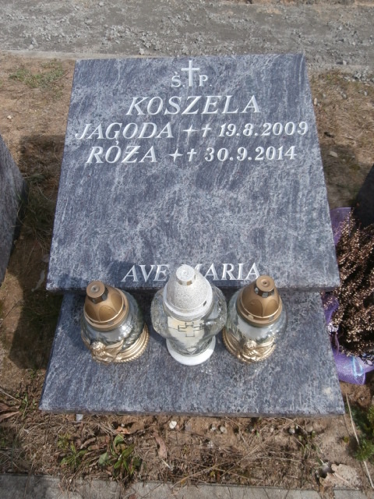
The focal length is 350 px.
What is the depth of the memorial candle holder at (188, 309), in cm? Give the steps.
Endpoints: (153, 297), (214, 350)
Real size ~ 13.3 cm
Size in the image = sqrt((214 - 153)**2 + (350 - 297)**2) = 81 px
Depth = focal length * real size / size in the image = 350 * 13.3 / 81 = 57.5 cm
